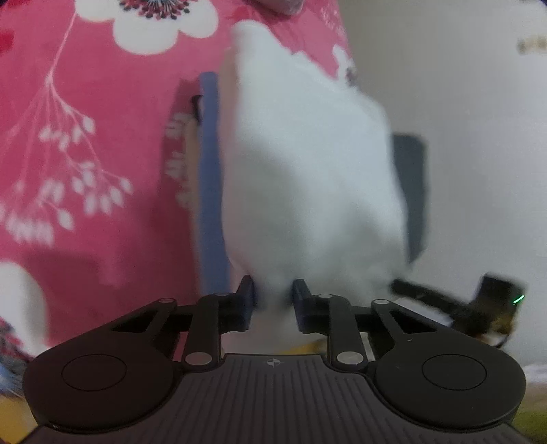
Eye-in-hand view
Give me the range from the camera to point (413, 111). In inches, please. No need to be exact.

Around 43 in.

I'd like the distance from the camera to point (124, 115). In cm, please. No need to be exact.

Around 23 cm.

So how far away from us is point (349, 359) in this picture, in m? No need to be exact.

Around 0.06 m.

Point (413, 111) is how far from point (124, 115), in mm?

Around 1348 mm.

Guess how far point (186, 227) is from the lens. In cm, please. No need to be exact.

Around 29 cm.

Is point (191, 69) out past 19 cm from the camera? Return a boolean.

True

